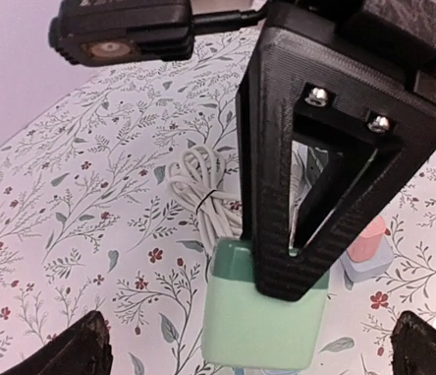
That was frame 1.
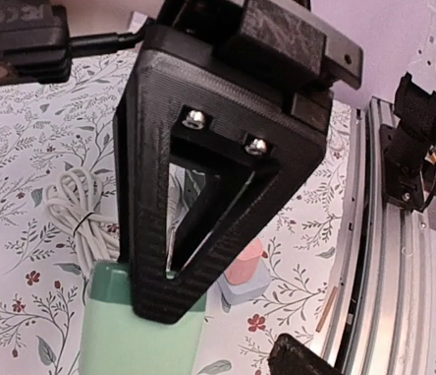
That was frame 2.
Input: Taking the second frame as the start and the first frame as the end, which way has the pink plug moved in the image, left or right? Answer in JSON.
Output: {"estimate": "right"}
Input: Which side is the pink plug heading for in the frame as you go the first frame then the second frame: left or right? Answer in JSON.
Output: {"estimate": "left"}
